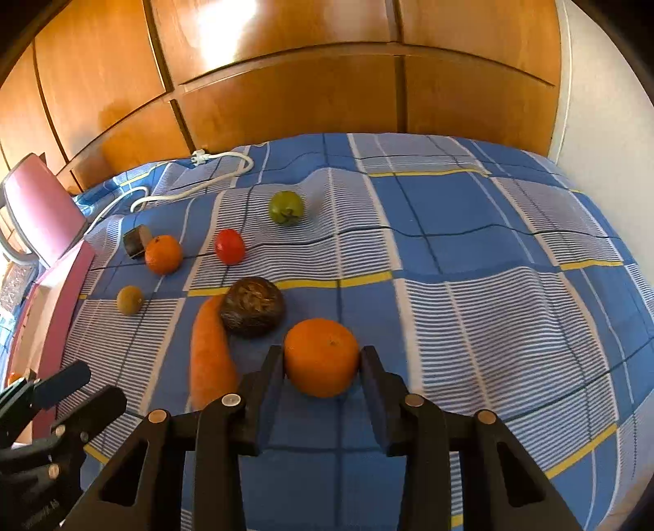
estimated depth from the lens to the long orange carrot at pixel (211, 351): 5.0 in
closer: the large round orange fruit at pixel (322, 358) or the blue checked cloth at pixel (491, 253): the large round orange fruit
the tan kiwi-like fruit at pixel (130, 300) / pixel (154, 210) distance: 6.0 in
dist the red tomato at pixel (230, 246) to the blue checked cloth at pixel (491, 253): 8.2 in
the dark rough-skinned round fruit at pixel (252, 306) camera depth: 5.7 in
